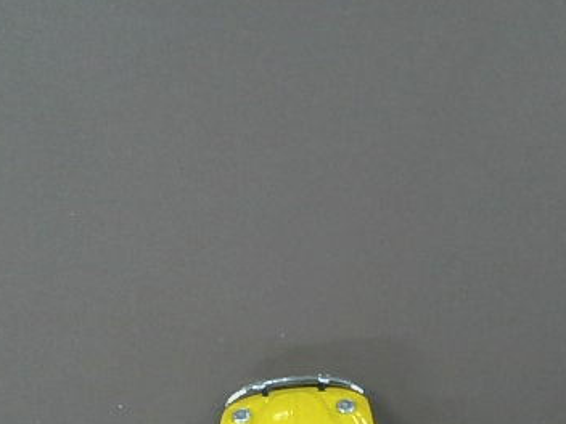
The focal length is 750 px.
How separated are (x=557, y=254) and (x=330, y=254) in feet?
0.237

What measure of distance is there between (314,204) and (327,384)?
0.189 ft

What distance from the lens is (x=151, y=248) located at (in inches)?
9.52

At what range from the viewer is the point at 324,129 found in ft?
0.791

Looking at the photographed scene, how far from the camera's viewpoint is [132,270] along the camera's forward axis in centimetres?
24.2

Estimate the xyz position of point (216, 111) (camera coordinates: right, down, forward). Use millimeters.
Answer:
(-21, -32, 242)

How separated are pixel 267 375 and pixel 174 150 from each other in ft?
0.258

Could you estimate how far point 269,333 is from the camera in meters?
0.240

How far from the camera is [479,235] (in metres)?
0.238

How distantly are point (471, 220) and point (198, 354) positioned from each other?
98 millimetres

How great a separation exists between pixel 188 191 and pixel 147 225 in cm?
1.7

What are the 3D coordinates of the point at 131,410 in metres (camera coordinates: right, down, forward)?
(-0.050, 0.065, 0.241)

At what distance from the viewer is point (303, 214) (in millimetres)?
240

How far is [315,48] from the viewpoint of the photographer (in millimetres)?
242

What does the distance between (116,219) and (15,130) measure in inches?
1.70

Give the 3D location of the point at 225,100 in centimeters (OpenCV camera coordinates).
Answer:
(-1.8, -3.5, 24.2)

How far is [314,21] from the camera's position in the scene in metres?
0.242

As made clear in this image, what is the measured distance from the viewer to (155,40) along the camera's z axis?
244mm
